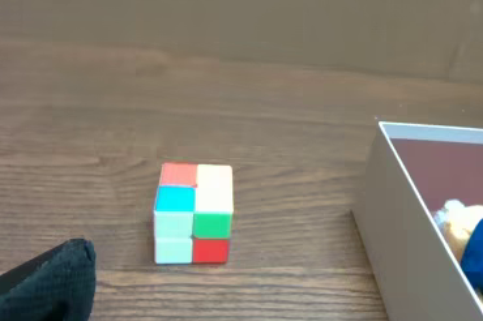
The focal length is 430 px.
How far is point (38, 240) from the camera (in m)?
0.29
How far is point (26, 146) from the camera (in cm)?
36.9
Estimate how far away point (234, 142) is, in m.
0.43
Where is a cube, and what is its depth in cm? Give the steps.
Pixel: (193, 195)
Edge pixels: (193, 165), (193, 262)
Size in the image = 262 - 165 = 97 px
Actual size ≈ 6.7 cm
Distance from the camera = focal length × actual size / size in the image = 430 × 6.7 / 97 = 29.7 cm
